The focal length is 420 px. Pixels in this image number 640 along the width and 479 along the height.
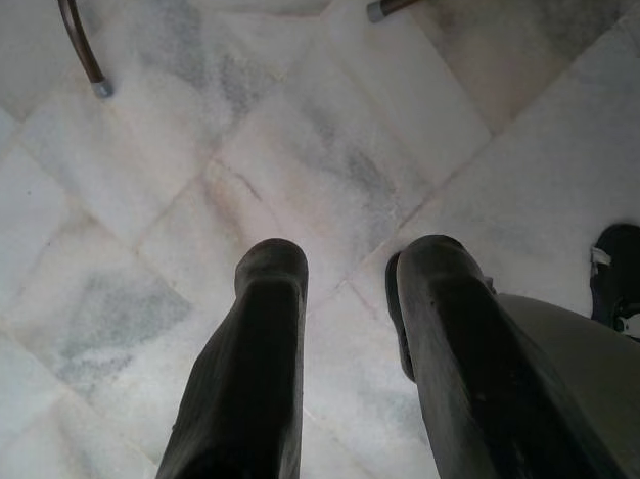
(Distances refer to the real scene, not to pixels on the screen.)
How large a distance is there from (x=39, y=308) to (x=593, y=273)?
0.826 meters

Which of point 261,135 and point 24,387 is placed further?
point 24,387

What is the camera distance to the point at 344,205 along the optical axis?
0.598 meters

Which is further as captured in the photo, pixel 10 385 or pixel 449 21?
pixel 10 385

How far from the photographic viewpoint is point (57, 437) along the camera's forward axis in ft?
2.193

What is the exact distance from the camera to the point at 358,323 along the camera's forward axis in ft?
1.990

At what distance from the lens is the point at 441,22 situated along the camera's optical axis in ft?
1.881

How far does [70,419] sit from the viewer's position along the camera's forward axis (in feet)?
2.181

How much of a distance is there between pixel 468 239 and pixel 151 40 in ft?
1.782

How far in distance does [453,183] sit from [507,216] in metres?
0.087

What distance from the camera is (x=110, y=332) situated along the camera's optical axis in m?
0.649

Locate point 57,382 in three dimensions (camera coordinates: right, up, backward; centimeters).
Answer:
(-41.7, -22.8, -66.3)

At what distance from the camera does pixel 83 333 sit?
65.4 cm

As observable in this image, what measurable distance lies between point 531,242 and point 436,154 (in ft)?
0.589

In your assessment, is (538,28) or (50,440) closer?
(538,28)

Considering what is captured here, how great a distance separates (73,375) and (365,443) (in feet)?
1.537

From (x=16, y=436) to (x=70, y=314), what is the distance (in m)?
0.224

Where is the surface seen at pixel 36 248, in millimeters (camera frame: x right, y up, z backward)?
(-445, -14, -652)

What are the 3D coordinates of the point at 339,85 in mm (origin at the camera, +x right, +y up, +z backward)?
(28, 219, -589)

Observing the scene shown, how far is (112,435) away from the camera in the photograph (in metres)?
0.659

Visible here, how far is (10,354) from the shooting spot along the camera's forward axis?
0.668m
